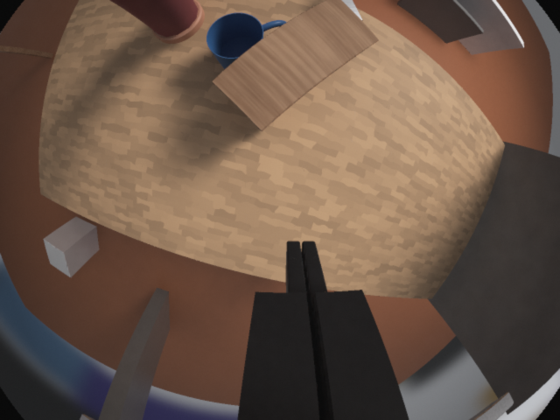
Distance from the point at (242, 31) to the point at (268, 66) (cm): 13
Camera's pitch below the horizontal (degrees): 68
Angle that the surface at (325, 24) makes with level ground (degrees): 0
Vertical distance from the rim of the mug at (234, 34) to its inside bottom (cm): 7
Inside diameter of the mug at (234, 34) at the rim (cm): 7
